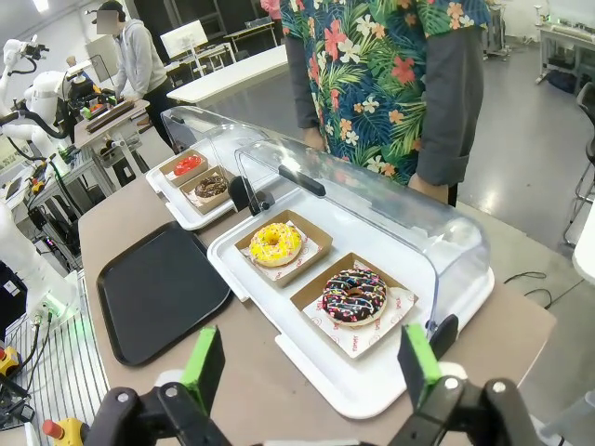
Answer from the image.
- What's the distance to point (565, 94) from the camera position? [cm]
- 248.0cm
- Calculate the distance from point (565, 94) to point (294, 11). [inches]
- 136.1in
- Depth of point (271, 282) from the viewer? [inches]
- 22.5in
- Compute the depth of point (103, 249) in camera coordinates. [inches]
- 31.3in
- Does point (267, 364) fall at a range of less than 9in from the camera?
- No
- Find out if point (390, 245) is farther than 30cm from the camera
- Yes
